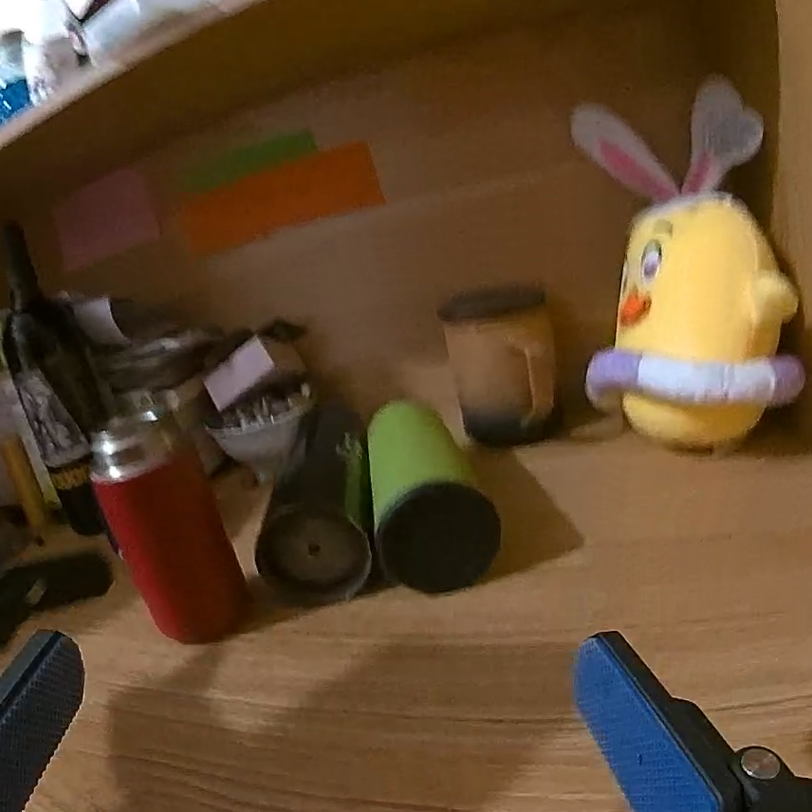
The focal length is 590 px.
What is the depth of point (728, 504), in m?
0.292
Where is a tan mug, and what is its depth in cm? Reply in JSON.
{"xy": [502, 351], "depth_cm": 40.8}
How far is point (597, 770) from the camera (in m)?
0.174
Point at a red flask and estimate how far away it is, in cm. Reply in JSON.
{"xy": [154, 492], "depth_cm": 28.4}
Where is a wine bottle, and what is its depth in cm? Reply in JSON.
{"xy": [48, 359], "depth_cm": 44.9}
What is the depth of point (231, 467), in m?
0.575
